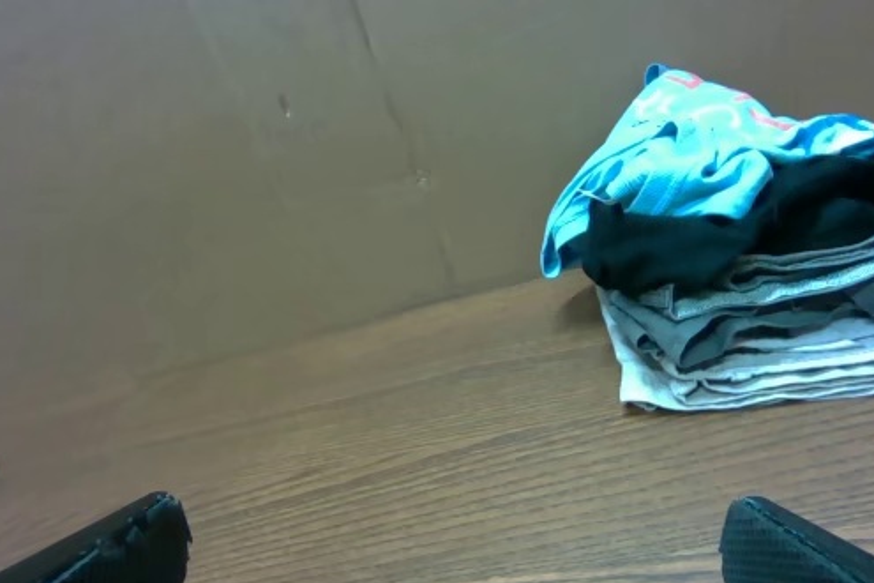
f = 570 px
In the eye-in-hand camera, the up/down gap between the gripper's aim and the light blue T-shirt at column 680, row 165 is 0.009 m up.
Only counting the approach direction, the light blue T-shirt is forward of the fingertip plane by 0.289 m.
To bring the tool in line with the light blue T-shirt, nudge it right.
